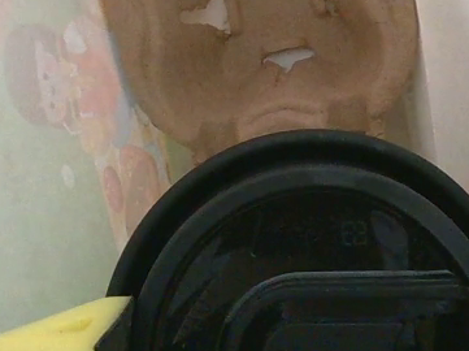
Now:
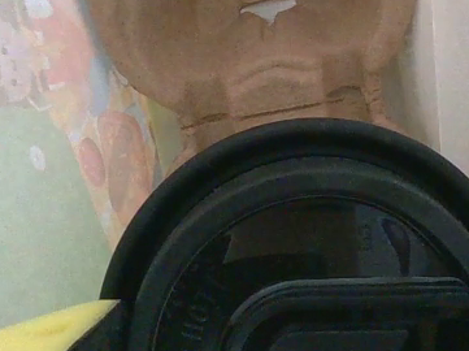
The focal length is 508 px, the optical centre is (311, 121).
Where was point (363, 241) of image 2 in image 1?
moved
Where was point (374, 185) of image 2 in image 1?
moved
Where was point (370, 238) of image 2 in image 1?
moved
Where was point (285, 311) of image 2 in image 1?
moved
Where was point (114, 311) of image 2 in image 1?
on the gripper
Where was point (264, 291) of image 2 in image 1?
moved
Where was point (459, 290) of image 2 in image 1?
on the gripper
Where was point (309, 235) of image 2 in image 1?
moved
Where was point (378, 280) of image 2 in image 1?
moved
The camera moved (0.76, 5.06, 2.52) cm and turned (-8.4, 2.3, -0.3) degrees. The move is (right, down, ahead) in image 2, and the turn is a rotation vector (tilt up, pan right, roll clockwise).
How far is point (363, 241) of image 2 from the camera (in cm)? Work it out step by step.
In image 1: it moved, so can't triangulate
Depth ≈ 9.0 cm
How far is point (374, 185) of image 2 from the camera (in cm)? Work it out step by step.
In image 1: it moved, so can't triangulate
Depth ≈ 8.8 cm
